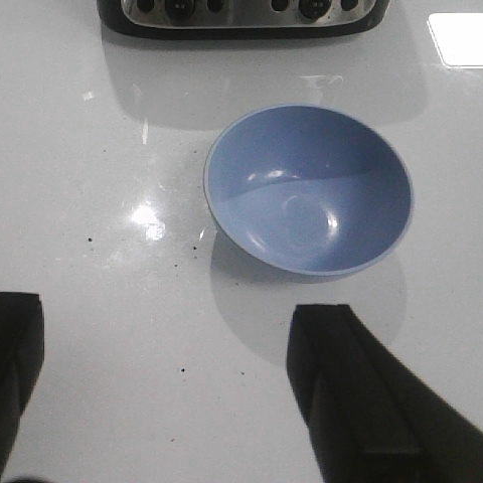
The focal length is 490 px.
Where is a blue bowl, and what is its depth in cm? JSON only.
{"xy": [308, 190], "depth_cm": 37.9}
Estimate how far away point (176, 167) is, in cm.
39.8
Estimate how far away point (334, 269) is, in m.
0.330
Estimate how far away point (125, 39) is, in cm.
47.3
